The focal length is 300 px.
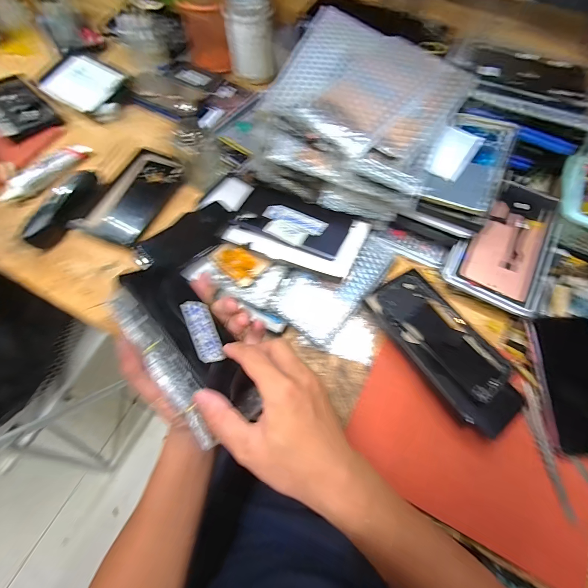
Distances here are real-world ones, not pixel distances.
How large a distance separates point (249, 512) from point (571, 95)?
2.193 ft

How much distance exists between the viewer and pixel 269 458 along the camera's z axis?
0.727ft

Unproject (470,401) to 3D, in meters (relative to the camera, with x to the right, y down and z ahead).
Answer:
(0.187, 0.114, 0.317)

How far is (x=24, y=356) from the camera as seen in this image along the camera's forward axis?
0.505 metres

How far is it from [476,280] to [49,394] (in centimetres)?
79.7

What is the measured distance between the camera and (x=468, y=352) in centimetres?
34.4

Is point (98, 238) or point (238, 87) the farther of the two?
point (238, 87)

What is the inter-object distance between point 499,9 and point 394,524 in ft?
1.842

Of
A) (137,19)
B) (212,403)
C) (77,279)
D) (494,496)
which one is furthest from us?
(137,19)

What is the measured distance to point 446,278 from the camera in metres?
0.374

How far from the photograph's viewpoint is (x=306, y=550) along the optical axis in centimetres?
38.5

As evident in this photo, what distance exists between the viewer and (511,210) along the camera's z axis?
400 mm

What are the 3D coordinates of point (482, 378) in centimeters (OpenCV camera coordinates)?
(20.7, 9.4, 32.9)

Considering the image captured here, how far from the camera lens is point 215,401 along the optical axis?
0.803 feet

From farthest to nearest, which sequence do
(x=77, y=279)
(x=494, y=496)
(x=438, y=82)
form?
(x=77, y=279)
(x=438, y=82)
(x=494, y=496)

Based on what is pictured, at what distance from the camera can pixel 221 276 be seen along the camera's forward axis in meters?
0.386

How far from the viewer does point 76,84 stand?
52.6 centimetres

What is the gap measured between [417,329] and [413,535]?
0.650 feet

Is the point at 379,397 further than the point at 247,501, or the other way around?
the point at 247,501

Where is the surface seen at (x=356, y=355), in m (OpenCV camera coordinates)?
(0.077, 0.076, 0.369)

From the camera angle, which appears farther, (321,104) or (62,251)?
(62,251)

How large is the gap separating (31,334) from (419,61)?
690mm

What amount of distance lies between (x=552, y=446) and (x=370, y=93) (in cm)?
42.2
